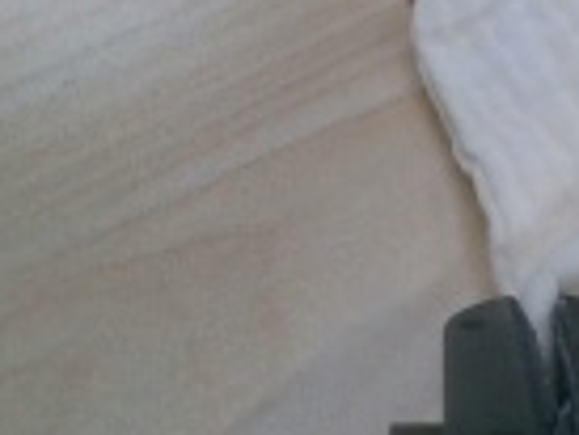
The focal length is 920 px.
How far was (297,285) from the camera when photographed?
128 mm

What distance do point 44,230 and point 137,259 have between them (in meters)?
0.014

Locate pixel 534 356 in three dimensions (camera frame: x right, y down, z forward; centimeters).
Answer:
(2.5, 1.4, 8.9)

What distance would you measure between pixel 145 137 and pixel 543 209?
0.203 feet

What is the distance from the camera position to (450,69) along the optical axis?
13.6 centimetres

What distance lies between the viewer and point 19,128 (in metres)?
0.145

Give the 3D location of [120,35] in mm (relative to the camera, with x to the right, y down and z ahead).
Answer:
(-26, -28, 155)

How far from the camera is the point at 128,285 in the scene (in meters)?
0.129

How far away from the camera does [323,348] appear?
12.2 cm

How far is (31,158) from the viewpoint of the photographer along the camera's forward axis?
142 mm

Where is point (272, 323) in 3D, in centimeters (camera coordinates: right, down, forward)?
(-0.2, 1.4, 12.5)

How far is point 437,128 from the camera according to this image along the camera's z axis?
0.137 meters

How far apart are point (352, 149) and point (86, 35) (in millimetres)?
47

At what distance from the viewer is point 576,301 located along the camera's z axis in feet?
0.302

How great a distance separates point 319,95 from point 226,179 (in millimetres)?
21

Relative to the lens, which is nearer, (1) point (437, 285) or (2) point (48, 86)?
(1) point (437, 285)

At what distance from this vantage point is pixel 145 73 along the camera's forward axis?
151mm

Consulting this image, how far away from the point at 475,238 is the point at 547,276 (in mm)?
23

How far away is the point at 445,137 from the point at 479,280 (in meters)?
0.026
